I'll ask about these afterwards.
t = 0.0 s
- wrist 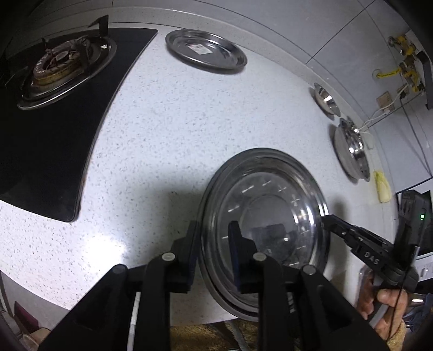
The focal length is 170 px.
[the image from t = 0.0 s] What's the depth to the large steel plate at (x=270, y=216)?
About 18.8cm

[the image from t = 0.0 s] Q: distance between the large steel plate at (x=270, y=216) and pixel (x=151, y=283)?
About 16.0cm

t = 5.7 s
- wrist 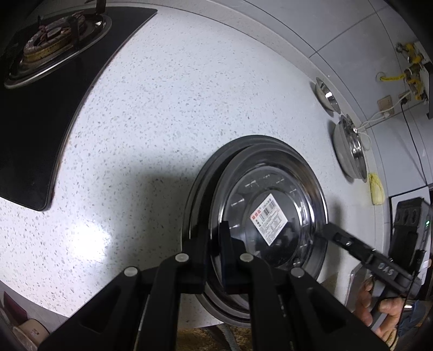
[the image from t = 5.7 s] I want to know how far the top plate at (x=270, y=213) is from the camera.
About 16.4cm

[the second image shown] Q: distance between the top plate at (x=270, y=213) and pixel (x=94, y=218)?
About 16.3cm

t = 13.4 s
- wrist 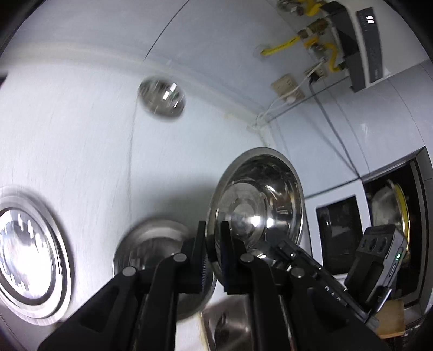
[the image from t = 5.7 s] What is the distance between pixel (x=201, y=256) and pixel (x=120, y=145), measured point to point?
About 11.2cm

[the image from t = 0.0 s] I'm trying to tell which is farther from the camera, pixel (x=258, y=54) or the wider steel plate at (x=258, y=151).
Pixel (x=258, y=54)

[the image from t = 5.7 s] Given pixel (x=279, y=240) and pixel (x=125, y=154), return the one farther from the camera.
Pixel (x=279, y=240)

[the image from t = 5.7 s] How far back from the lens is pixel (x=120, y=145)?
About 12.5cm

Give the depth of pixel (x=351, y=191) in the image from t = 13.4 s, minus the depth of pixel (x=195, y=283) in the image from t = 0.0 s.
27.8cm

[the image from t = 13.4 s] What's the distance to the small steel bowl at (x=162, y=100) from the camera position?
About 38.0cm

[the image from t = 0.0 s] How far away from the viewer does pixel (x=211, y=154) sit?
About 19.0cm

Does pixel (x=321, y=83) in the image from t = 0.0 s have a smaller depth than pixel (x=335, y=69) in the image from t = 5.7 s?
No

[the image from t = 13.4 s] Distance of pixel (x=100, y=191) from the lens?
About 23.9cm

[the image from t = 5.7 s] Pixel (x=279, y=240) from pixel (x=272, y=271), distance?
About 10.2cm

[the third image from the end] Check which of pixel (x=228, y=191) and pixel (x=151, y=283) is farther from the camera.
Pixel (x=228, y=191)

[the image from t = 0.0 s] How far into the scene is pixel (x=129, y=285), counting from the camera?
About 6.2cm

